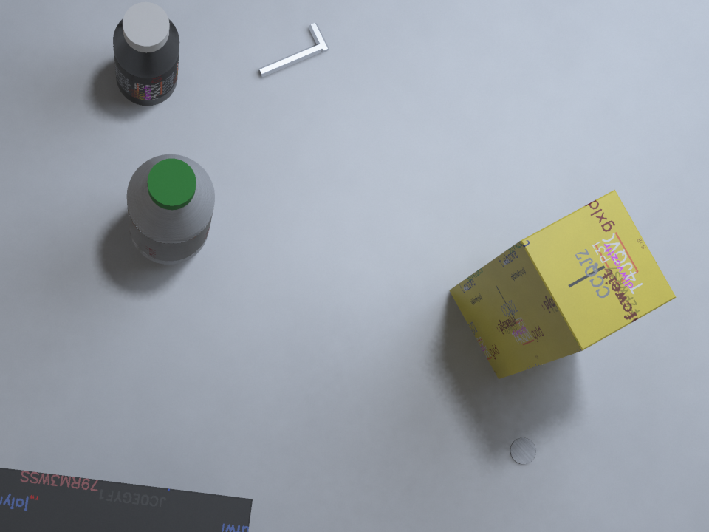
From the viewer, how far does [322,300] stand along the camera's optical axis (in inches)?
38.42

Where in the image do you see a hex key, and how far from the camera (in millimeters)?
(299, 55), 998 millimeters

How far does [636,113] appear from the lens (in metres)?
1.04

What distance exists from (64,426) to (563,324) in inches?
14.17

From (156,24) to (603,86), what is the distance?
35.8cm

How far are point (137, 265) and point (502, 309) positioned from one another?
10.34 inches

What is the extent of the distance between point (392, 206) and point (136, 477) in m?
0.27

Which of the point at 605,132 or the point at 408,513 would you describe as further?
the point at 605,132

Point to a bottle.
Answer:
[170,208]

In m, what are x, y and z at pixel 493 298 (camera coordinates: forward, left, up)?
(0.900, -0.093, -0.021)

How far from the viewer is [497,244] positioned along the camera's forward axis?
1.00m

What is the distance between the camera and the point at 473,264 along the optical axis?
99.7 centimetres

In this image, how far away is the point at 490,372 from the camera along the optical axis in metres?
0.98

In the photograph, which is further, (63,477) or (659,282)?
(659,282)

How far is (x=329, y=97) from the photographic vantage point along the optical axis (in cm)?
100.2

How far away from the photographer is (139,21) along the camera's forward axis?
0.88 metres

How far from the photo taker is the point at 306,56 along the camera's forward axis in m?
1.00

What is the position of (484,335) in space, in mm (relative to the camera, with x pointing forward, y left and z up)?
(964, -93, -50)

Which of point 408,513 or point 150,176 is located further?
point 408,513
